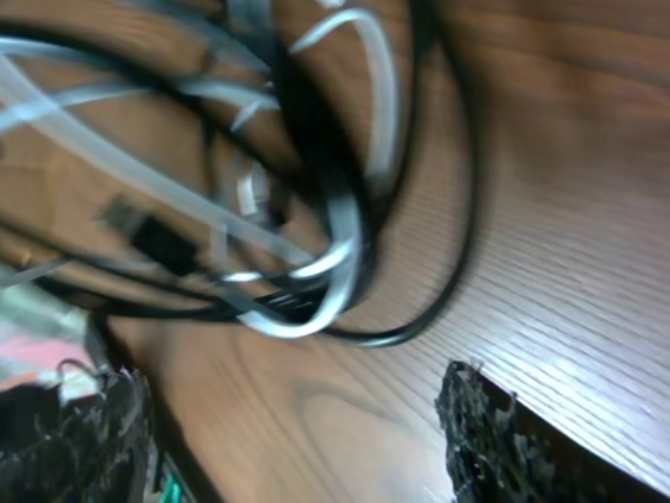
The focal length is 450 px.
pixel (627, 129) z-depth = 18.3 cm
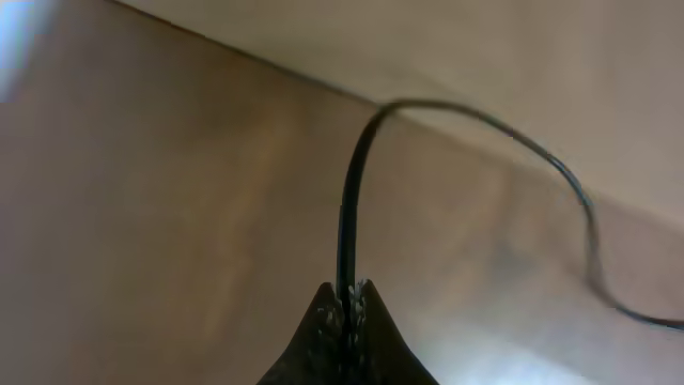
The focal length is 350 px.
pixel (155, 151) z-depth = 35.9 cm
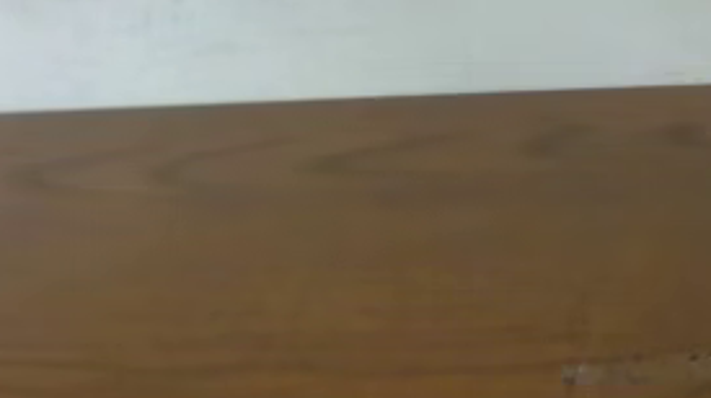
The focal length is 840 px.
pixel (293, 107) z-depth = 63.5 cm
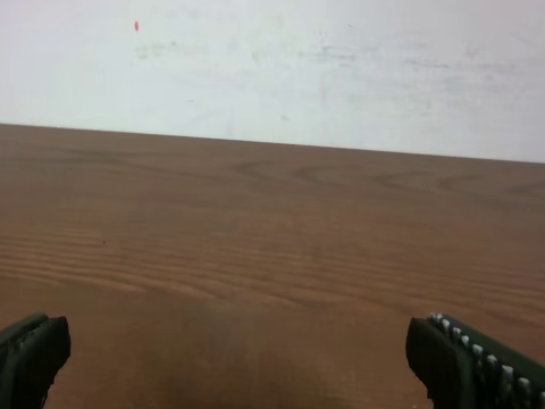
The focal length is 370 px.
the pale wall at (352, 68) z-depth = 55.5 cm
